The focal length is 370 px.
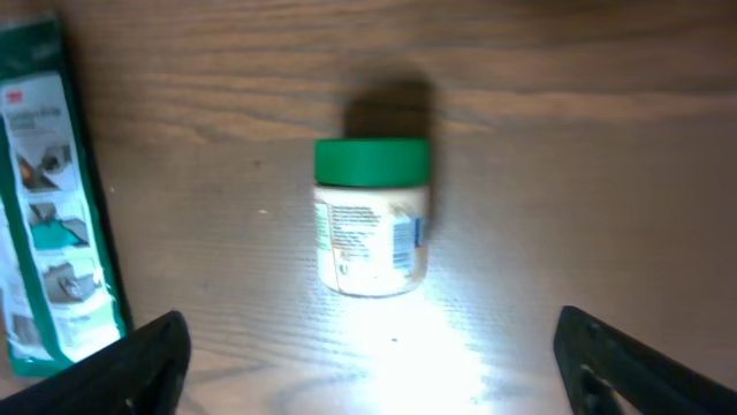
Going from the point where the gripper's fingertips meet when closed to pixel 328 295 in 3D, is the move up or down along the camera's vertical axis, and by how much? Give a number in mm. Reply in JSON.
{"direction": "down", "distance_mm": 32}

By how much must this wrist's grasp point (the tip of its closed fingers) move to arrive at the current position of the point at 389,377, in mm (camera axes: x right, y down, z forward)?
(19, 95, 187)

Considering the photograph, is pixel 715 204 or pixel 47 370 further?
pixel 47 370

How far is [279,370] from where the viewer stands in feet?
0.993

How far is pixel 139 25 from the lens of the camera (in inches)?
10.55

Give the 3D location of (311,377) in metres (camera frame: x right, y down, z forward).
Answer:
(-0.043, 0.137, 0.297)

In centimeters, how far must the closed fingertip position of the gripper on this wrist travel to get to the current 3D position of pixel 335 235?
10.3

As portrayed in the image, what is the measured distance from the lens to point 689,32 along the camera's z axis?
0.653ft

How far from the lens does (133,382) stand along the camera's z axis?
72mm

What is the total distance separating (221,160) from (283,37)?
98 mm

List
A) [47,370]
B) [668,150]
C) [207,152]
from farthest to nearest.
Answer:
[47,370], [207,152], [668,150]

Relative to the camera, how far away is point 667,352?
0.235 m

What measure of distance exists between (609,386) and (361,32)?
225mm

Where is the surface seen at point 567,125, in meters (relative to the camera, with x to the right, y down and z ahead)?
(0.120, -0.048, 0.221)

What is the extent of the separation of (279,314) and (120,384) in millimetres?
231

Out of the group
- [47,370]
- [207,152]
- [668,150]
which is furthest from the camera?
[47,370]

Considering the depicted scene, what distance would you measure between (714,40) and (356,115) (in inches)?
7.87

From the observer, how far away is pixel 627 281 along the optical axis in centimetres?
23.1

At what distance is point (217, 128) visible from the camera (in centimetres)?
27.1

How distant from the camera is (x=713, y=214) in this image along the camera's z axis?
0.702 ft

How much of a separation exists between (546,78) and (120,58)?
29.8 cm

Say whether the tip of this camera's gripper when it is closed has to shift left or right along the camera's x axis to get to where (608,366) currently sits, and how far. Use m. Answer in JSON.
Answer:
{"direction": "right", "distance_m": 0.048}

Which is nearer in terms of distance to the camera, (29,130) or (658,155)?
(658,155)

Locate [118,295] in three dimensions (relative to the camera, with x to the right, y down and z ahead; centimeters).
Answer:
(-21.3, 7.7, 31.9)

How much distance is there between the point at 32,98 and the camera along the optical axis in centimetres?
28.5

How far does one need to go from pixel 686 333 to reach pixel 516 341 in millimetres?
100
